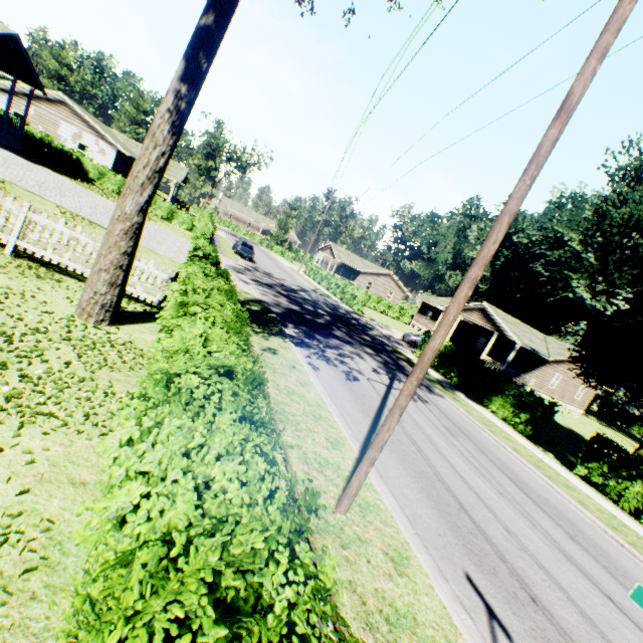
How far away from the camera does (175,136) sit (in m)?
7.00

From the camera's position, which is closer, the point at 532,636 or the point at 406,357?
the point at 532,636

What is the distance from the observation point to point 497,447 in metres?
12.9

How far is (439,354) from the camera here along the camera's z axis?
22.8 m

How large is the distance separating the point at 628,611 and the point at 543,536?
169 cm

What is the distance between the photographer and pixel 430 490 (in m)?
7.46

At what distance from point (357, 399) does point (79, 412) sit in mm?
7731

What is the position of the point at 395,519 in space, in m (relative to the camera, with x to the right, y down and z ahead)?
(1.33, 3.56, 5.77)

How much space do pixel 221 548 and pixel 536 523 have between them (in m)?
9.69

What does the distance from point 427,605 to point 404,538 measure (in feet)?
3.47

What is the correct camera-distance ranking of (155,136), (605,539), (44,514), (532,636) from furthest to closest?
(605,539)
(155,136)
(532,636)
(44,514)

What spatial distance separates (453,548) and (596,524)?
7.71m

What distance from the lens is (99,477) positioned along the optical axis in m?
4.11

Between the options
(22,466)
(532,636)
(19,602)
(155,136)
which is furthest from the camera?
(155,136)

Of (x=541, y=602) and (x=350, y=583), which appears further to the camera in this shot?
(x=541, y=602)

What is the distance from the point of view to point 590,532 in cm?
928

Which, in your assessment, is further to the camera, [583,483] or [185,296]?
[583,483]

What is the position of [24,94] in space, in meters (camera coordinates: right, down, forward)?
(-26.59, -20.29, 28.80)

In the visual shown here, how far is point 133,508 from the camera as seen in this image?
2061 mm

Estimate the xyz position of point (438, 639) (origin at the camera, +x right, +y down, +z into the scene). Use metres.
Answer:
(1.46, 3.98, 4.02)

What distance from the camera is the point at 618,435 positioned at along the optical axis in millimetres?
39094

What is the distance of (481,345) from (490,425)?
29.0m

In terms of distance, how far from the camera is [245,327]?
553 centimetres
